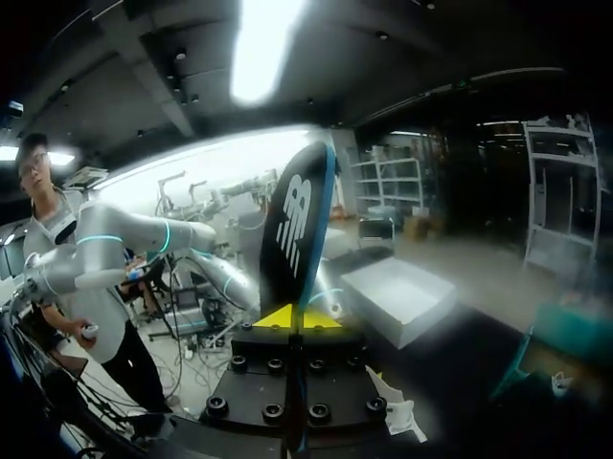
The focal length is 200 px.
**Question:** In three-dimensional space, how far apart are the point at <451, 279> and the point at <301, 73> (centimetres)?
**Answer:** 394.6 cm or so.

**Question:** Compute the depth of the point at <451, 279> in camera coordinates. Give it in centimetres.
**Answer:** 177.8 cm.

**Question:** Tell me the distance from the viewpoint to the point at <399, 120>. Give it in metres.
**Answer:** About 3.923 m.

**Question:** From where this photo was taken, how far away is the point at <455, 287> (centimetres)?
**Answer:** 50.7 cm, roughly.

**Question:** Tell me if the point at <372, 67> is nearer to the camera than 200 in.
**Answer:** yes

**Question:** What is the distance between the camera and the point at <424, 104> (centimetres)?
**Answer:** That's 290.5 cm.

